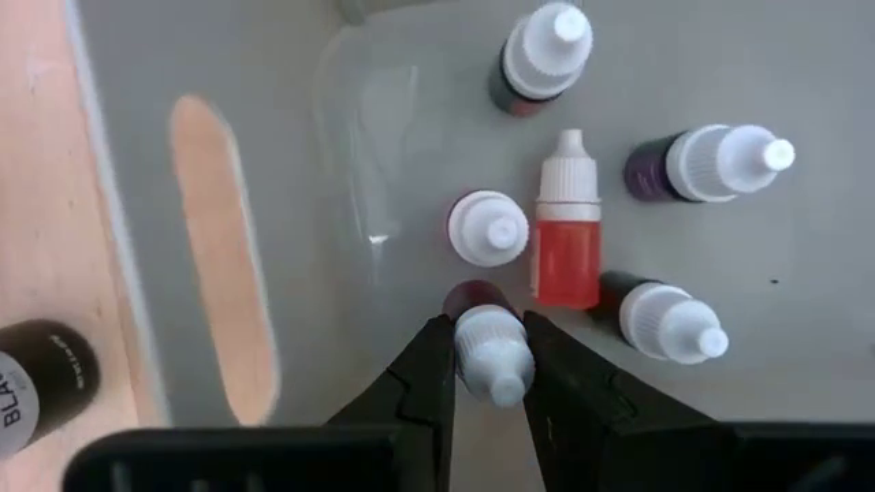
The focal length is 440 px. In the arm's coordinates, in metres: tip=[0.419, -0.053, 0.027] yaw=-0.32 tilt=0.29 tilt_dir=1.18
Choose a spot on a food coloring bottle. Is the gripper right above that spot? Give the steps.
Food coloring bottle: pixel (488, 340)
Where the gripper would land: (482, 327)
Gap right in the image ~ -0.002 m
Gap up in the image ~ 0.003 m
Image right, in the arm's axes = (cos(yaw), sin(yaw)) = (cos(-0.32), sin(-0.32)) = (0.949, -0.315)
Image up, in the arm's axes = (-sin(yaw), cos(yaw)) = (0.315, 0.949)
Move = gap right * image right + gap up * image up = -0.002 * (0.949, -0.315) + 0.003 * (0.315, 0.949) = (-0.001, 0.003) m
Target = tip + move = (0.419, -0.053) + (-0.001, 0.003) = (0.418, -0.050) m
Length of the move = sqrt((-0.001)**2 + 0.003**2) = 0.003 m
Lined up (within 0.02 m)? 0.003 < 0.02, so yes
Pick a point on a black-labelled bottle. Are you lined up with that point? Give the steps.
Black-labelled bottle: pixel (33, 386)
Where the gripper would land: (482, 327)
Gap right in the image ~ -0.119 m
Gap up in the image ~ -0.017 m
Image right, in the arm's axes = (cos(yaw), sin(yaw)) = (cos(-0.32), sin(-0.32)) = (0.949, -0.315)
Image up, in the arm's axes = (-sin(yaw), cos(yaw)) = (0.315, 0.949)
Move = gap right * image right + gap up * image up = -0.119 * (0.949, -0.315) + (-0.017) * (0.315, 0.949) = (-0.118, 0.021) m
Target = tip + move = (0.419, -0.053) + (-0.118, 0.021) = (0.301, -0.032) m
Length of the move = sqrt((-0.118)**2 + 0.021**2) = 0.120 m
Lined up (within 0.02 m)? 0.120 >= 0.02, so no
